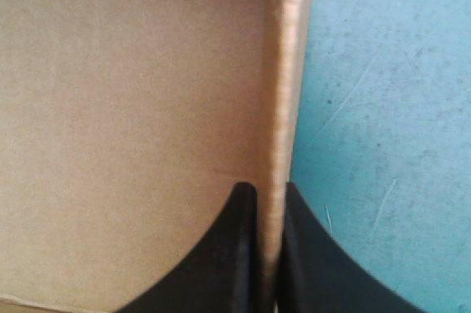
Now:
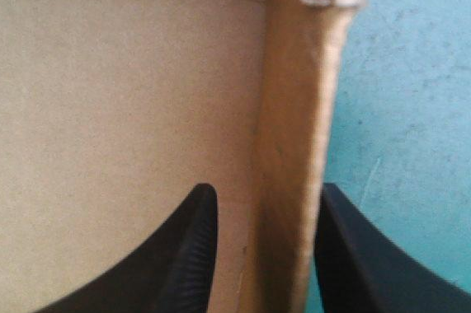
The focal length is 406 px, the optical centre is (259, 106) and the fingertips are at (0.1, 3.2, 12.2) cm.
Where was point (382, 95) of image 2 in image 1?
[400, 122]
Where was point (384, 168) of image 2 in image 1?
[399, 189]
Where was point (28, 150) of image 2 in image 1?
[54, 125]
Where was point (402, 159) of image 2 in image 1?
[416, 182]
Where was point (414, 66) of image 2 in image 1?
[430, 97]
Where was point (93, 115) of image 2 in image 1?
[114, 93]
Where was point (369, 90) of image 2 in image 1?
[388, 115]
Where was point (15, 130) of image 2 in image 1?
[44, 106]
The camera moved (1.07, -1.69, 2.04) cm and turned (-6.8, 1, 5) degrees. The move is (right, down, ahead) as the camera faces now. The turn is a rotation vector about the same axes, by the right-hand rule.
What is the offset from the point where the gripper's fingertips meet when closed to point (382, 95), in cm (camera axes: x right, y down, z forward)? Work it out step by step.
Match in image 1: (400, 122)
Lens distortion: small
Corrected for the turn = (400, 122) rotated by (6.8, -1, -5) degrees = (391, 62)
Parallax in y = 62 - 95 = -33 px
Pixels from centre = 62 - 106 = -44 px
Depth = (focal length · move down - pixels from centre · move ahead) / parallax = (406 · (-1.69) - (-44) · 2.04) / (-33) = (-686.14 - (-89.76)) / (-33) = -596.38 / (-33) = 18.1 cm
Right of the camera = (x - centre x) · depth / focal length = (382 - 259) · 18.1 / 406 = 5.5 cm
Down from the camera = (y - centre y) · depth / focal length = (95 - 106) · 18.1 / 406 = -0.5 cm
From the fingertips = (right, down, depth) - fingertips = (5.5, -0.5, 18.1) - (0.1, 3.2, 12.2) = (5.4, -3.7, 5.9) cm
Would closing now pinch that exact spot? no
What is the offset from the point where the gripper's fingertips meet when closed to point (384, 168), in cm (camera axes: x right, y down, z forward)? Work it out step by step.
Match in image 1: (399, 189)
Lens distortion: small
Corrected for the turn = (399, 189) rotated by (6.8, -1, -5) degrees = (394, 128)
Parallax in y = 128 - 168 = -40 px
Pixels from centre = 128 - 106 = 22 px
Depth = (focal length · move down - pixels from centre · move ahead) / parallax = (406 · (-1.69) - 22 · 2.04) / (-40) = (-686.14 - 44.88) / (-40) = -731.02 / (-40) = 18.3 cm
Right of the camera = (x - centre x) · depth / focal length = (384 - 259) · 18.3 / 406 = 5.6 cm
Down from the camera = (y - centre y) · depth / focal length = (168 - 106) · 18.3 / 406 = 2.8 cm
From the fingertips = (right, down, depth) - fingertips = (5.6, 2.8, 18.3) - (0.1, 3.2, 12.2) = (5.5, -0.4, 6.1) cm
Would closing now pinch that exact spot? no
